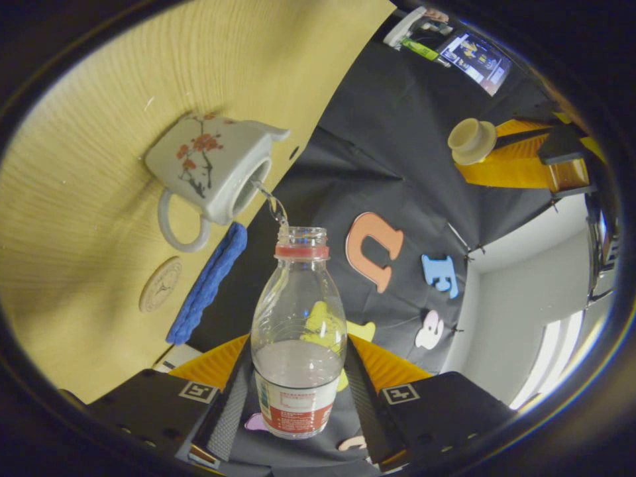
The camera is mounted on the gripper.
closer: the point at (221, 381) or the point at (122, 284): point at (221, 381)
further back: the point at (240, 174) or the point at (410, 307): point at (410, 307)
the point at (289, 213) depth from viewpoint (millimeters): 864
the point at (449, 197) or the point at (171, 137) in front: point at (171, 137)
measured distance the point at (410, 307) to the point at (221, 381) (millimeters): 1130
range the point at (449, 197) to the point at (289, 213) (millimeters): 1129
